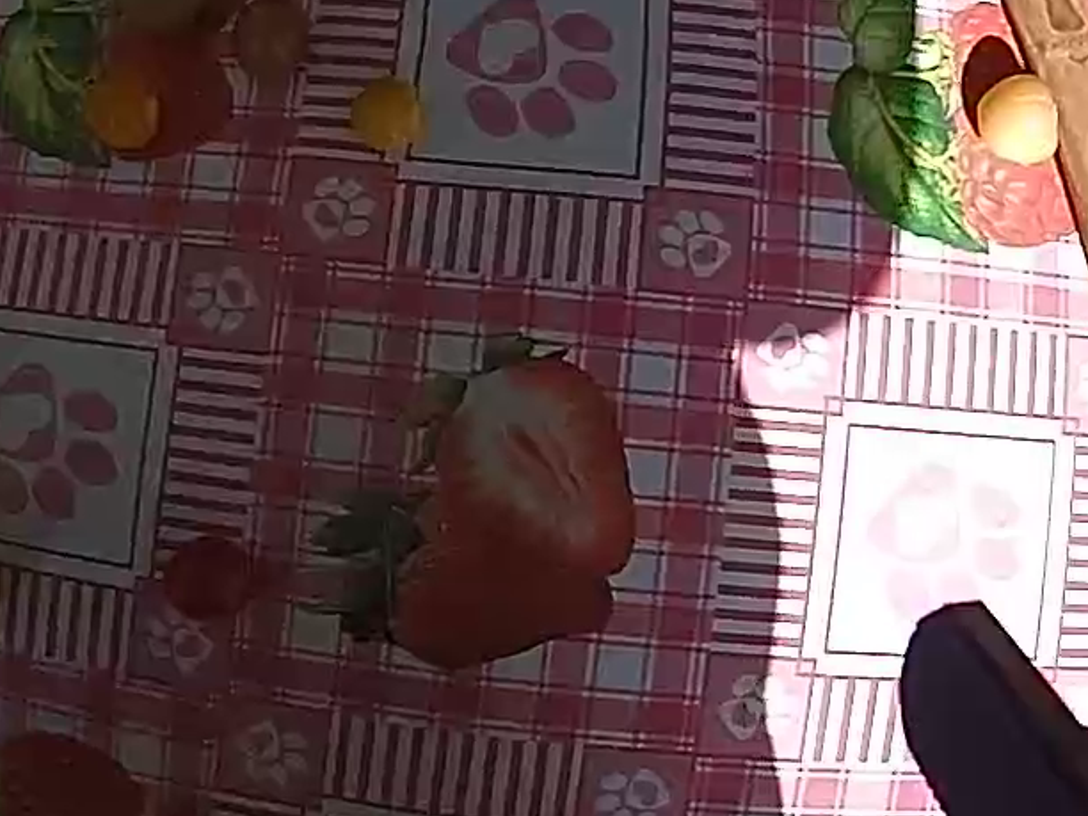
For this image, determine the depth of the long wooden utensil.
A) 60.3 cm
B) 19.2 cm
C) 41.2 cm
D) 28.1 cm
D)
Does the red fruit seen at (528, 450) fit in 3 cm of space side to side?
A) No
B) Yes
A)
Looking at this photo, what's the depth of the red fruit seen at (528, 450)?
A) 45.8 cm
B) 28.4 cm
B)
